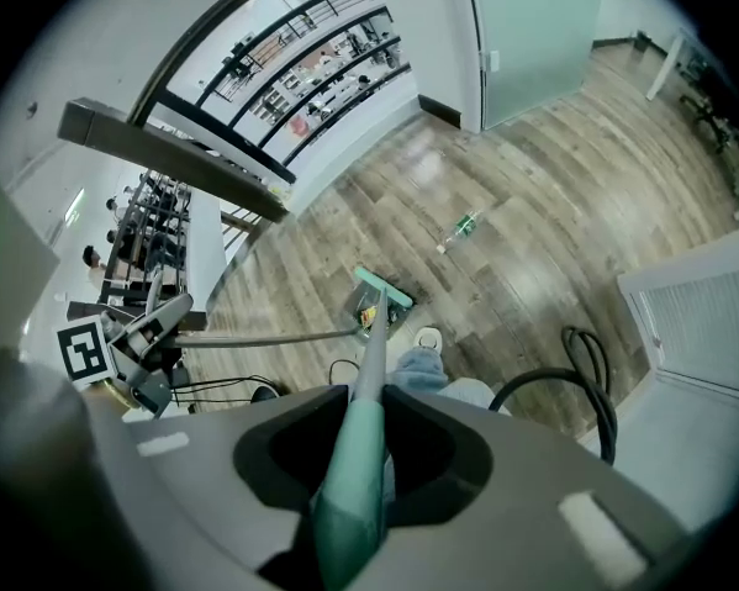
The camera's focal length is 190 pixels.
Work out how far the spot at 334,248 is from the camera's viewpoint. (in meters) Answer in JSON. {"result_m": 0.900}
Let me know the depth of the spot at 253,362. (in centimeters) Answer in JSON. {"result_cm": 111.0}
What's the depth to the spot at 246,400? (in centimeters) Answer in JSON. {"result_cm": 113.8}
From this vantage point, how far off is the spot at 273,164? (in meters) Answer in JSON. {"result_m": 0.804}
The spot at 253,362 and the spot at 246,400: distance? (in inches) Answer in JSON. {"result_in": 14.2}
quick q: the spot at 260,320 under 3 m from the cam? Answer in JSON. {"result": true}
